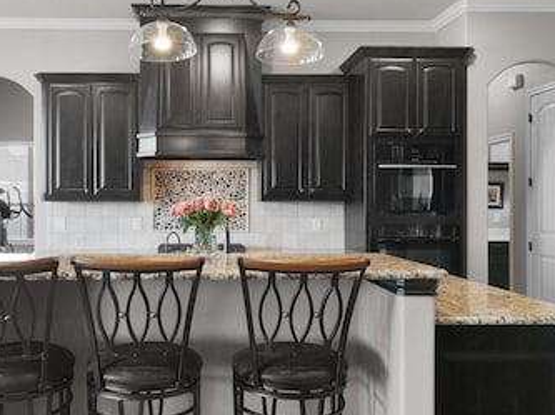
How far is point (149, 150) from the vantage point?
4.63 m

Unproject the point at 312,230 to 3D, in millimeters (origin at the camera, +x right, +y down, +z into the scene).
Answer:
(286, 204, 5270)

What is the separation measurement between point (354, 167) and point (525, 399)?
2871 millimetres

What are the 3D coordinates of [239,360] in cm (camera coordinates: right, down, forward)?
(-14, 56, 219)

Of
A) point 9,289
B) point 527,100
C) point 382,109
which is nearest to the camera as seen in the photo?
point 9,289

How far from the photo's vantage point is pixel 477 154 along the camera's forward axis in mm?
4890

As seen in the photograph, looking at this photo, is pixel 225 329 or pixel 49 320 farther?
pixel 225 329

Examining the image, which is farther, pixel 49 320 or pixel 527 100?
pixel 527 100

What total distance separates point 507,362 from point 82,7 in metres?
4.05

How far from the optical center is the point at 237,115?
4682 millimetres

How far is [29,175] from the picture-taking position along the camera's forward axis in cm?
753

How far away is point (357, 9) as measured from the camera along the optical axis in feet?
16.6

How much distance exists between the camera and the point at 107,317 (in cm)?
249

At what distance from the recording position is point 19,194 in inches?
298

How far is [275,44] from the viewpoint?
2.84 metres

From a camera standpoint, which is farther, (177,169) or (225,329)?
(177,169)

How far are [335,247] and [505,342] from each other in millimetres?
3004

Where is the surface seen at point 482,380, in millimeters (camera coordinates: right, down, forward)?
(719, 618, 2234)

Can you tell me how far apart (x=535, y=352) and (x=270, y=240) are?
10.3ft

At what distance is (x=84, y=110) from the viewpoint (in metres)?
4.74

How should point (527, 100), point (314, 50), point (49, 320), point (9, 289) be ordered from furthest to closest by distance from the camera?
point (527, 100)
point (314, 50)
point (9, 289)
point (49, 320)

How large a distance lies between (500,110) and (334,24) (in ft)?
7.41

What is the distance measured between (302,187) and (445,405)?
9.65ft
